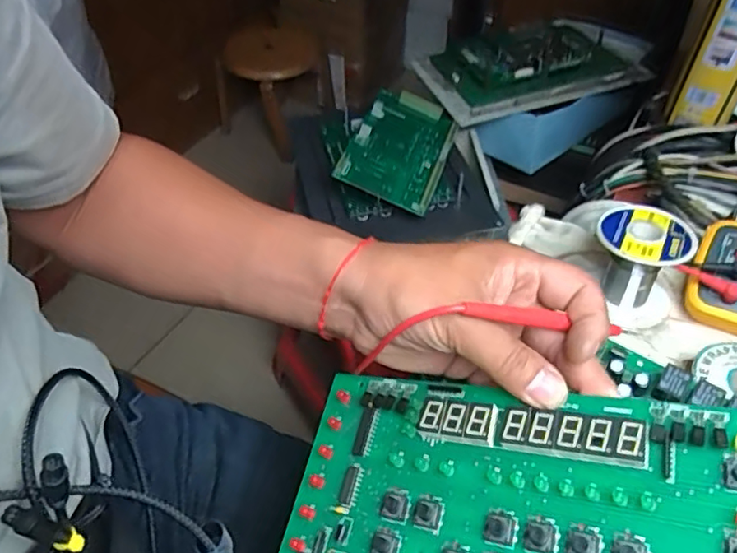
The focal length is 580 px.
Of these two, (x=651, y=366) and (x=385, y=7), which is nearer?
(x=651, y=366)

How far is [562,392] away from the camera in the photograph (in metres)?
0.281

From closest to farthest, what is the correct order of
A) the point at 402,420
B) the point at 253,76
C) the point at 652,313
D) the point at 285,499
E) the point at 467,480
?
1. the point at 467,480
2. the point at 402,420
3. the point at 652,313
4. the point at 285,499
5. the point at 253,76

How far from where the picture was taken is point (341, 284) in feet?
1.006

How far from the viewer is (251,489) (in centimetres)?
47.3

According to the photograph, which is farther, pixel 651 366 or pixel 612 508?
pixel 651 366

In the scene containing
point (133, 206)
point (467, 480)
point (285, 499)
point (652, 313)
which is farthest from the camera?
point (285, 499)

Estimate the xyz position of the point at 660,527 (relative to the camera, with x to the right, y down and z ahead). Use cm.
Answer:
(12.0, 10.3, 23.8)

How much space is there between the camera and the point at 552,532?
252mm

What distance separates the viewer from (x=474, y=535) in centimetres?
26.9

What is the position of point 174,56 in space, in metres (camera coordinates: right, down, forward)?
(-0.525, -0.596, 1.569)

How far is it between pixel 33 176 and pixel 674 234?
1.319ft

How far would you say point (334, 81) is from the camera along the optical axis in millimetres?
1650

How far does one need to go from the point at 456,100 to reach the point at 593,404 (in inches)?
25.93

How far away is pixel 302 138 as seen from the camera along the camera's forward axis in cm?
85.1

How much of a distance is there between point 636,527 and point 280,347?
0.902m

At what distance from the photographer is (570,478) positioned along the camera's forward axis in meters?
0.263

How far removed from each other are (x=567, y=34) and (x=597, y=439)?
0.834 metres

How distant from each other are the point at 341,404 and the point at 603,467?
0.145 meters

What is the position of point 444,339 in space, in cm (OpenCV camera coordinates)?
(3.7, 3.1, 28.2)

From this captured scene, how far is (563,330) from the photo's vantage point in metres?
0.294

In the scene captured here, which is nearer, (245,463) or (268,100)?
(245,463)

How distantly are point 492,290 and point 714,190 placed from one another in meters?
0.367
